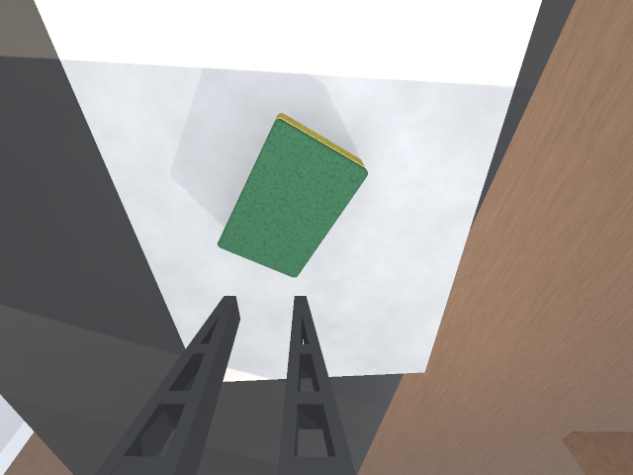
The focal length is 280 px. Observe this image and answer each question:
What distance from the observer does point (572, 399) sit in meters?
1.922

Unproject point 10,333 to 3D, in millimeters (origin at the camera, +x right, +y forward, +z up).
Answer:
(-322, 299, -101)

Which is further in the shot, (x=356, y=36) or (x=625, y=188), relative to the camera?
(x=625, y=188)

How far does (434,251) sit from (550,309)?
5.308 feet

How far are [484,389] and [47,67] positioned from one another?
2.317m

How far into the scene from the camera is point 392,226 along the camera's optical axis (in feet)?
0.796

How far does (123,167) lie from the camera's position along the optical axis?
0.208 metres

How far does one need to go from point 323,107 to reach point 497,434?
290.2cm

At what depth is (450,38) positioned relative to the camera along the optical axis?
172 mm

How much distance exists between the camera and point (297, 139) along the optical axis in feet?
0.574

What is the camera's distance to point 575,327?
150.9 centimetres

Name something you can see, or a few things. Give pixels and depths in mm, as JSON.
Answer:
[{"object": "sponge", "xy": [291, 198], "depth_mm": 197}]

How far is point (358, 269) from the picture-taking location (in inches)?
10.53

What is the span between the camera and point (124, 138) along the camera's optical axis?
0.196 metres

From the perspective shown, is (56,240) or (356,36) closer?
(356,36)

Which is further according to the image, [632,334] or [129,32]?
[632,334]

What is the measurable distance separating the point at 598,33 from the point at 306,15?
1125mm

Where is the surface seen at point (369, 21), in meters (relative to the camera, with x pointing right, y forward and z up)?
(0.031, 0.166, 0.126)
